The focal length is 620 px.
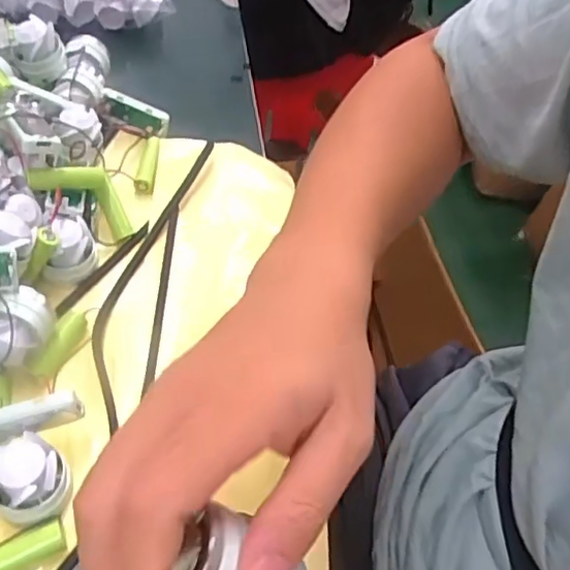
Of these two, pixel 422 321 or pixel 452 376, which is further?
pixel 422 321

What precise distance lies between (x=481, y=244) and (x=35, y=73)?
1167 mm

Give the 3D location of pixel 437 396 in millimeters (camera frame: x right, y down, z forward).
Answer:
(113, 85, 490)

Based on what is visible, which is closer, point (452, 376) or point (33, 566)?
point (33, 566)

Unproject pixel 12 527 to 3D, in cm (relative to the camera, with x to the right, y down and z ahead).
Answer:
(-13.6, 12.1, 29.2)

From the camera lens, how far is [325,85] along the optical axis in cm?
114.4

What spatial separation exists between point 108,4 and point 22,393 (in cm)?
37.3

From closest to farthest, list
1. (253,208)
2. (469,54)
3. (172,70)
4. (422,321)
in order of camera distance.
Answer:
(469,54) < (253,208) < (172,70) < (422,321)

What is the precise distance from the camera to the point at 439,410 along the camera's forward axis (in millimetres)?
478

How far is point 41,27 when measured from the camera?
0.443 m

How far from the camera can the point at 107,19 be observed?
0.554 metres

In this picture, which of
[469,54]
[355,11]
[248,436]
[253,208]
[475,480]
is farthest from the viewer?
[355,11]

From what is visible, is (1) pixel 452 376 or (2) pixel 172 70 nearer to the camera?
(1) pixel 452 376

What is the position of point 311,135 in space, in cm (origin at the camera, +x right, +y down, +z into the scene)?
(5.4, -34.1, 146.1)

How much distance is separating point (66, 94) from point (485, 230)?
1.154 m

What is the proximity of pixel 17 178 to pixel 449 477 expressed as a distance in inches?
13.92

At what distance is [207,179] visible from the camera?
1.491ft

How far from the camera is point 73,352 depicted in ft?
1.166

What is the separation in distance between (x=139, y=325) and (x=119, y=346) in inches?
0.79

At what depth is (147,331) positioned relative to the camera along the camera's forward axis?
38.0 centimetres

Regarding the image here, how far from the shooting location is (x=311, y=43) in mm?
992

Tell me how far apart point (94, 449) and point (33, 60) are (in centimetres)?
29.3

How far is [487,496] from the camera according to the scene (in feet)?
1.347
